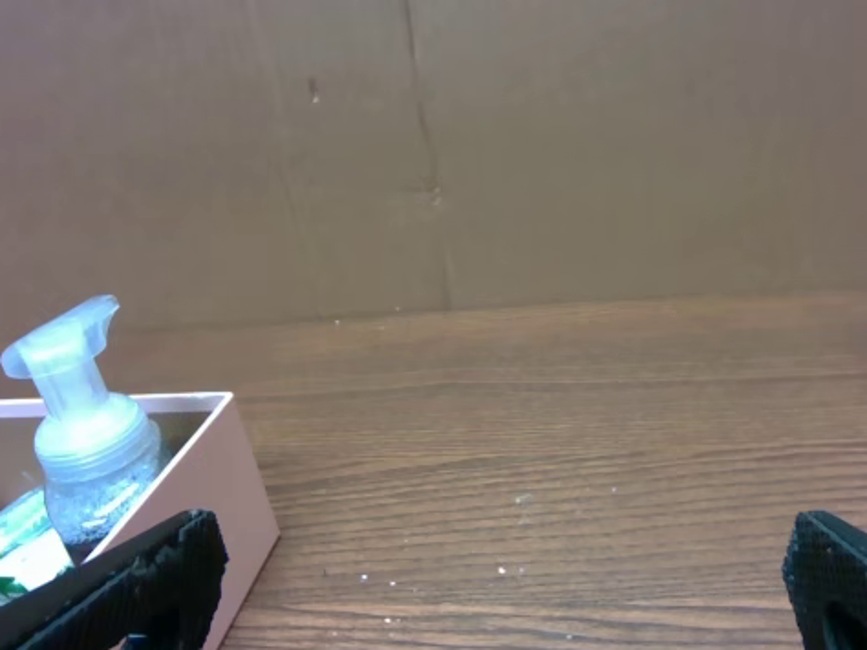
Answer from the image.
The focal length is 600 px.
**Question:** In this picture, the bottle is left of the gripper or right?
**Answer:** That's left.

**Question:** Suppose you drive the end effector forward by 20 cm. Would you still come up short of the bottle? Write 1 for yes and 0 for no.
**Answer:** 0

